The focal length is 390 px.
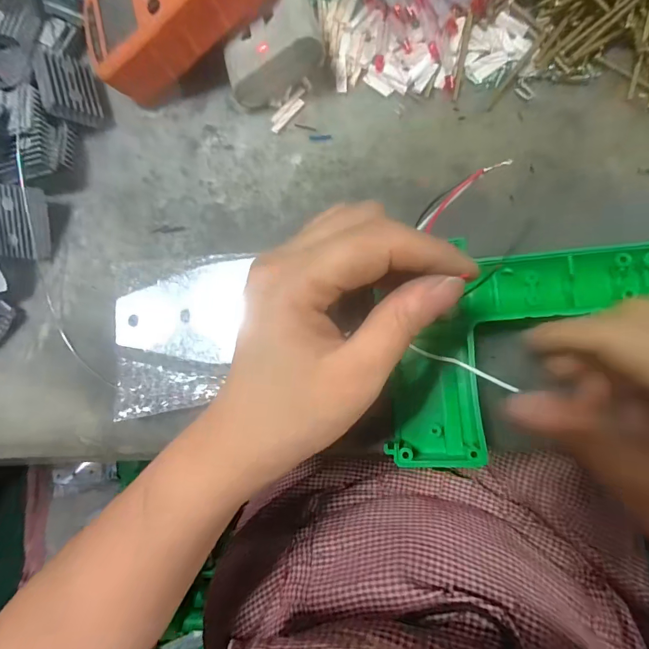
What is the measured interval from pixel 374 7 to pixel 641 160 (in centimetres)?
19.4

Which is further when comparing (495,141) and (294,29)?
(495,141)

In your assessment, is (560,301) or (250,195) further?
(250,195)

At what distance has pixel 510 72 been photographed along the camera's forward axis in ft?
0.792

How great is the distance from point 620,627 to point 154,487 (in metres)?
0.368

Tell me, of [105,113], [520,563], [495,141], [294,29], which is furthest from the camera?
[520,563]

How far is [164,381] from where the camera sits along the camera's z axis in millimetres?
234

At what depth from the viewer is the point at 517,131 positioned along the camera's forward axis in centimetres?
23.9

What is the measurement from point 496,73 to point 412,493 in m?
0.336

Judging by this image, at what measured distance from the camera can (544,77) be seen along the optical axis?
9.46 inches

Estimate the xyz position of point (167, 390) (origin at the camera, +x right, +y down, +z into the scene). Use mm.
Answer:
(-95, 40, 232)

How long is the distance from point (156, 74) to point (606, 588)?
0.510 m

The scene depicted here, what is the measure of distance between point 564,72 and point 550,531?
34.9 centimetres

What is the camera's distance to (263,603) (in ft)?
1.019

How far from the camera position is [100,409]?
0.243 m

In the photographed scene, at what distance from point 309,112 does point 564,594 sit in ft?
1.317

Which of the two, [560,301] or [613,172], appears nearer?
[560,301]

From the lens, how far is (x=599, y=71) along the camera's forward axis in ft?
0.772

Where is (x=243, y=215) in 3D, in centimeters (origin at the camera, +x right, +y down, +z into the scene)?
(-5.2, -7.1, 25.1)

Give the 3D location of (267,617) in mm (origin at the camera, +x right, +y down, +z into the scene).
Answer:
(-45, 233, 306)

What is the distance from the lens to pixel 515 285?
0.206m

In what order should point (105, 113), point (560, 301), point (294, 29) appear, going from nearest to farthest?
point (560, 301) → point (294, 29) → point (105, 113)

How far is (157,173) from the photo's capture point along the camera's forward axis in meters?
0.263
